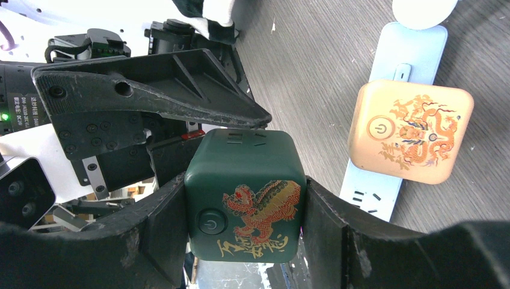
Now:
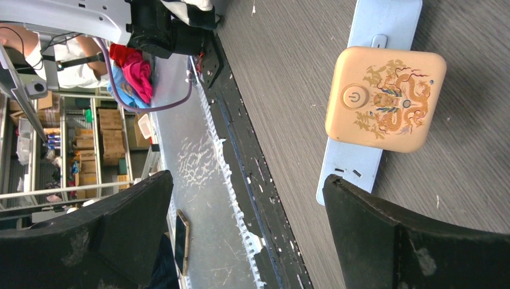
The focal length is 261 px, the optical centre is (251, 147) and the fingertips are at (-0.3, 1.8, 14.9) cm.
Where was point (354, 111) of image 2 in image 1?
[380, 142]
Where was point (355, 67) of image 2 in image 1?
[382, 100]
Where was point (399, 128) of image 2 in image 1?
[424, 160]
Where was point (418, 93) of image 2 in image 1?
[444, 128]
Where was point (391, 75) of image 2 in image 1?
[418, 109]
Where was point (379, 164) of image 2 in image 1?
[399, 189]
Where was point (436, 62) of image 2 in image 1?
[464, 98]
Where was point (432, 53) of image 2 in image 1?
[459, 89]
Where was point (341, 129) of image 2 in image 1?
[366, 158]
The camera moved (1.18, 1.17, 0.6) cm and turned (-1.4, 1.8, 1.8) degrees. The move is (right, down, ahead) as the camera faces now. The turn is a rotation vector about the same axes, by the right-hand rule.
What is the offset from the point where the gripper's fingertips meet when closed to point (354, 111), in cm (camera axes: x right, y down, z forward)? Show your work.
Same point in image 1: (380, 142)
Lens distortion: small
Without the rotation = (380, 142) rotated by (1.4, -1.8, -1.8) degrees = (370, 132)
Parallax in y = 132 - 111 = 21 px
Pixels from centre = 132 - 147 = -15 px
Depth = (focal length * move down - pixels from centre * move ahead) / parallax = (261 * 1.17 - (-15) * 0.6) / 21 = (305.37 - (-9)) / 21 = 314.37 / 21 = 15.0 cm
Right of the camera = (x - centre x) * depth / focal length = (354 - 251) * 15.0 / 261 = 5.9 cm
Down from the camera = (y - centre y) * depth / focal length = (111 - 147) * 15.0 / 261 = -2.1 cm
From the fingertips = (right, down, depth) - fingertips = (5.9, -2.1, 15.0) - (-0.3, 1.8, 14.9) = (6.2, -3.9, 0.1) cm
Would the fingertips close on that exact spot? no
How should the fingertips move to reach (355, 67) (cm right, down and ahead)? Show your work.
Same point in image 1: (382, 100)
Lens distortion: small
Without the rotation = (382, 100) rotated by (1.4, -1.8, -1.8) degrees = (371, 90)
Parallax in y = 90 - 67 = 23 px
Pixels from centre = 90 - 147 = -57 px
Depth = (focal length * move down - pixels from centre * move ahead) / parallax = (261 * 1.17 - (-57) * 0.6) / 23 = (305.37 - (-34.2)) / 23 = 339.57 / 23 = 14.8 cm
Right of the camera = (x - centre x) * depth / focal length = (355 - 251) * 14.8 / 261 = 5.9 cm
Down from the camera = (y - centre y) * depth / focal length = (67 - 147) * 14.8 / 261 = -4.5 cm
From the fingertips = (right, down, depth) - fingertips = (5.9, -4.5, 14.8) - (-0.3, 1.8, 14.9) = (6.2, -6.3, -0.1) cm
Would the fingertips close on that exact spot? no
